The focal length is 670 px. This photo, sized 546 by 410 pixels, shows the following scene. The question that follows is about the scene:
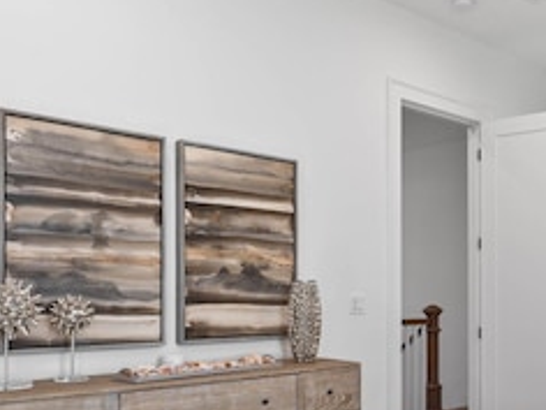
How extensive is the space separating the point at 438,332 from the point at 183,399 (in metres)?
4.20

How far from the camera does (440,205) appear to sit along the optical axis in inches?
251

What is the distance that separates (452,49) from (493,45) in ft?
1.37

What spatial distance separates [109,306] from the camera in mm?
2825

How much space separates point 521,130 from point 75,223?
2740mm

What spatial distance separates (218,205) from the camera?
318 centimetres

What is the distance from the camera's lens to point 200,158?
3147 millimetres

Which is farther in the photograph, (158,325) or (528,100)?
(528,100)

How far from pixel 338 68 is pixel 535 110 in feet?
6.09

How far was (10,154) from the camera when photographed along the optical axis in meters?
2.71

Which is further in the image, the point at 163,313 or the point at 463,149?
the point at 463,149

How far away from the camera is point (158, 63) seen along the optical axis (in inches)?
124

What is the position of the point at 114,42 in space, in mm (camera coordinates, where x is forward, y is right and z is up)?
(3038, -609, 639)

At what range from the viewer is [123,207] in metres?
2.91

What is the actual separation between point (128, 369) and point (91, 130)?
0.95 metres

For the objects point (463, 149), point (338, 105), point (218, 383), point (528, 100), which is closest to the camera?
point (218, 383)

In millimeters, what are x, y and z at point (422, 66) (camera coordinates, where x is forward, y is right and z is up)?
(4102, 924, 830)

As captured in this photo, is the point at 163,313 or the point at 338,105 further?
the point at 338,105

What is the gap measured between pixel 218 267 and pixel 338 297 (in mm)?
745

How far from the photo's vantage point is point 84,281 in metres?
2.78

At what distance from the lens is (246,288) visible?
10.5 feet

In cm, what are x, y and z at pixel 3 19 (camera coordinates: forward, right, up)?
(280, -94, 65)

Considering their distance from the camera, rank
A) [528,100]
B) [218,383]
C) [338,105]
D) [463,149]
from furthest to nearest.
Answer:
1. [463,149]
2. [528,100]
3. [338,105]
4. [218,383]
